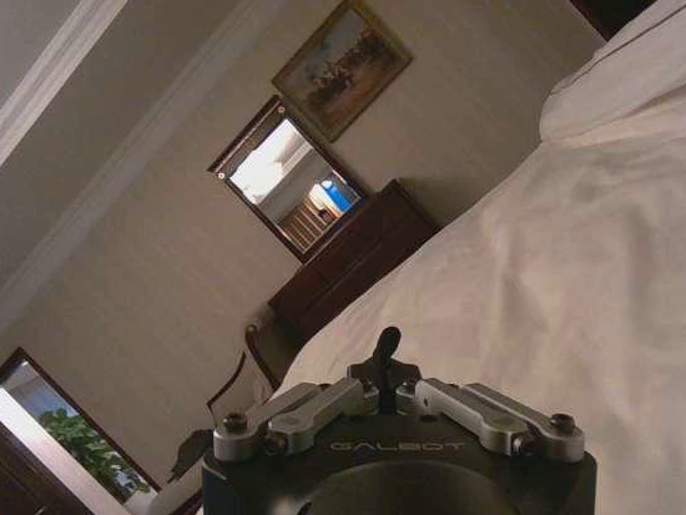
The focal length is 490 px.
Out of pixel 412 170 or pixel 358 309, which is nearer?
pixel 358 309

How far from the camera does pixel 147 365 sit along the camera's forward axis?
3.922 meters

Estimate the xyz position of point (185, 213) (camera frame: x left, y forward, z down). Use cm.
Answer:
(116.6, 365.8, -32.3)

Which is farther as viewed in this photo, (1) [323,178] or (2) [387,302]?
(1) [323,178]

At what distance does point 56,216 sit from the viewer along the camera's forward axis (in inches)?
142.69

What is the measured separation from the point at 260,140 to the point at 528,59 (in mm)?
1864

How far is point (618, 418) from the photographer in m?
0.270

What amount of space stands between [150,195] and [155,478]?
2.332m

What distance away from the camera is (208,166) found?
3.568 metres

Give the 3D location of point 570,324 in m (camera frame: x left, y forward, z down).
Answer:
(-0.183, 0.387, 0.054)

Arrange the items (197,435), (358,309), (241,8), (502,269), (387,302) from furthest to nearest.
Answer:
(197,435) → (241,8) → (358,309) → (387,302) → (502,269)

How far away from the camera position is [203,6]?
3026mm

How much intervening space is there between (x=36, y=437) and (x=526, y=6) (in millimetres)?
5240

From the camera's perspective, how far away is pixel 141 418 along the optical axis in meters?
4.008

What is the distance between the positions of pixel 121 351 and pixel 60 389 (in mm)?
685

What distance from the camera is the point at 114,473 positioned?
5067 mm

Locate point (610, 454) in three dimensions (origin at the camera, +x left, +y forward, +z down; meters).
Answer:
(-0.142, 0.253, 0.105)

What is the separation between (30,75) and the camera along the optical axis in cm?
259.8

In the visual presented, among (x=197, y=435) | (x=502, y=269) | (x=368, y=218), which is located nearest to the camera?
(x=502, y=269)

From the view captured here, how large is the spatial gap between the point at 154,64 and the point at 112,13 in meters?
0.581

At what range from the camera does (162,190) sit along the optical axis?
3654mm

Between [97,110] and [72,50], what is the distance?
1.664ft
